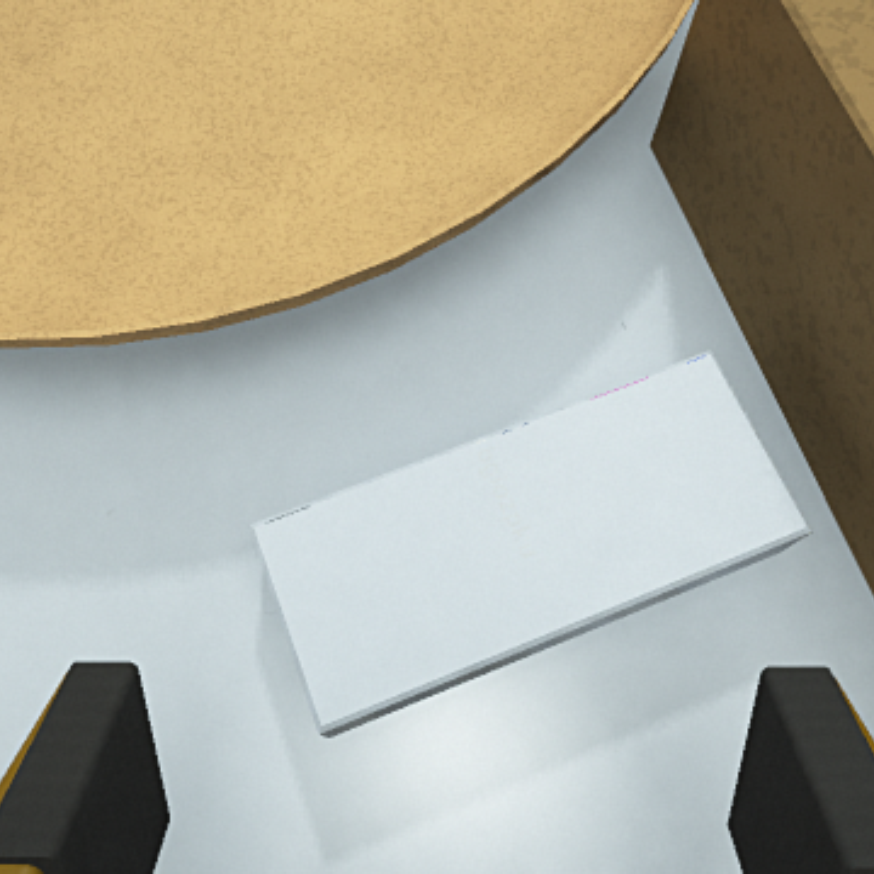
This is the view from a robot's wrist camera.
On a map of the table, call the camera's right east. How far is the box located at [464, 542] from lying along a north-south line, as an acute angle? ~68°.
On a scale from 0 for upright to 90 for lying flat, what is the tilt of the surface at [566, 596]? ~90°.
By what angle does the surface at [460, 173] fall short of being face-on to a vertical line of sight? ~26°.
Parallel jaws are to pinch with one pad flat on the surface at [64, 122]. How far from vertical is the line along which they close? ~0°.
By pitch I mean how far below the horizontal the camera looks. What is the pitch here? ~70°.
